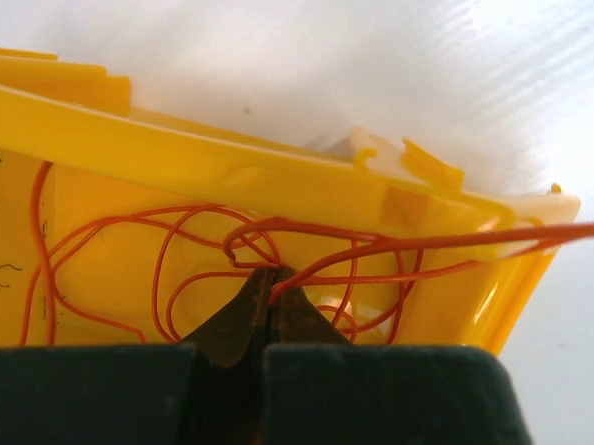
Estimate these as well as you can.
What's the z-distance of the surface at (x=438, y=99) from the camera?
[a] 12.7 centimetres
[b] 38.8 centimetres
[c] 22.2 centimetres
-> a
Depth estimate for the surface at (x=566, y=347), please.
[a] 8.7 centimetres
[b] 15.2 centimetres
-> b
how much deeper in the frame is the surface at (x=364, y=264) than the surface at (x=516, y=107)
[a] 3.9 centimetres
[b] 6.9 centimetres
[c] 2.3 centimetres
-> c
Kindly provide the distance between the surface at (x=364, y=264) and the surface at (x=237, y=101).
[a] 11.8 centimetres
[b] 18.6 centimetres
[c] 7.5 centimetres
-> c
